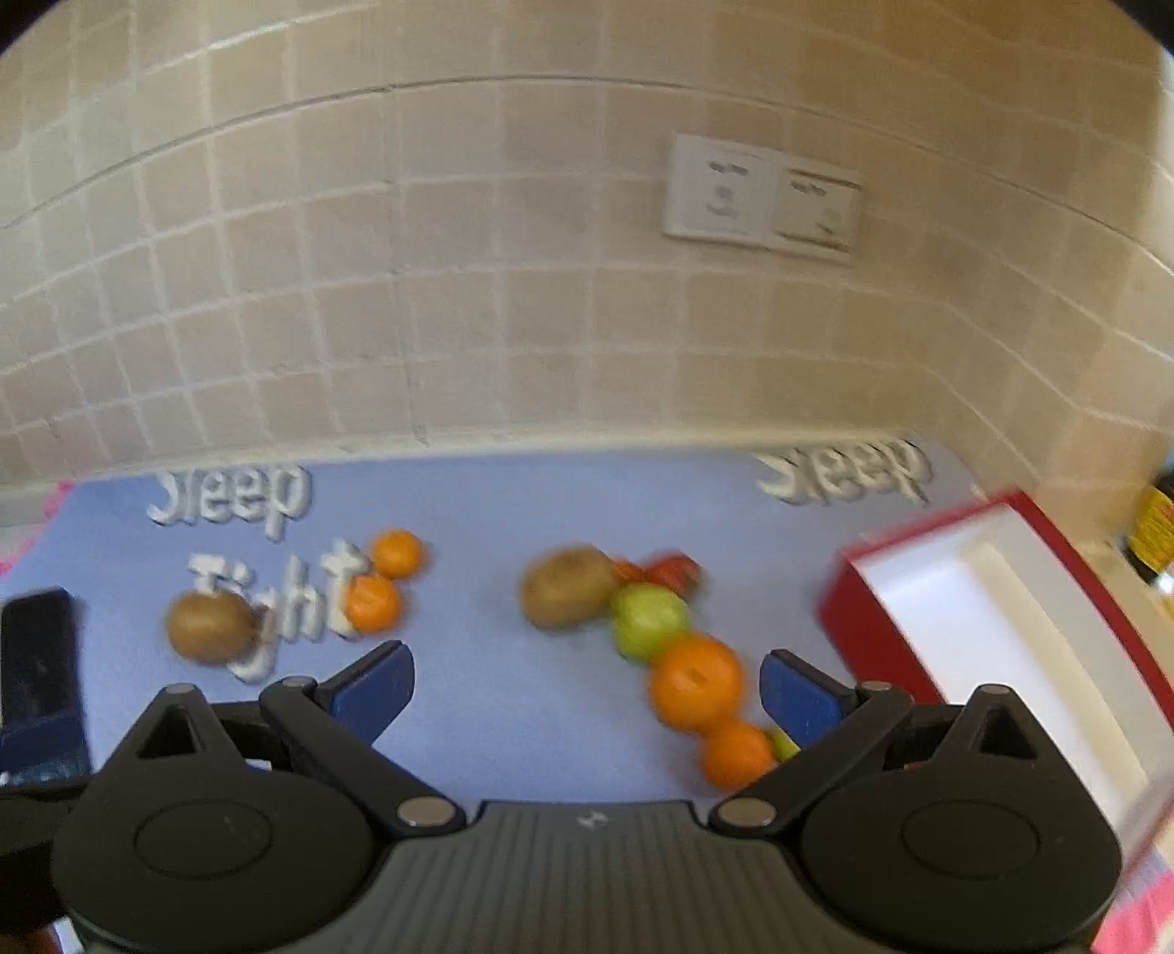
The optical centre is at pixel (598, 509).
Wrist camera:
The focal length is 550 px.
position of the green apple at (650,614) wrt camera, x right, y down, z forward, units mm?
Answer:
(34, 66, 342)
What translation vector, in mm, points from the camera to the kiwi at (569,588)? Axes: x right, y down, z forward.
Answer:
(-18, 52, 359)
